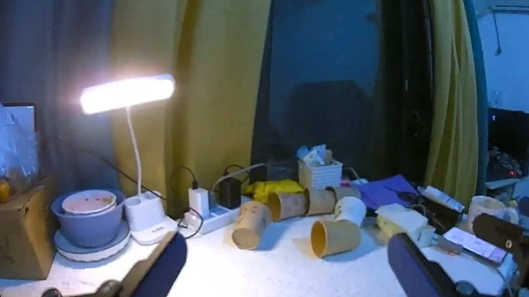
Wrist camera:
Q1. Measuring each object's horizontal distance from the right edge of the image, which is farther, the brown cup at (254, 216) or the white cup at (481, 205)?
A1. the brown cup

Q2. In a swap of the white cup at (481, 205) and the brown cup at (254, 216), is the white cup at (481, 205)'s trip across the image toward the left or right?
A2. left

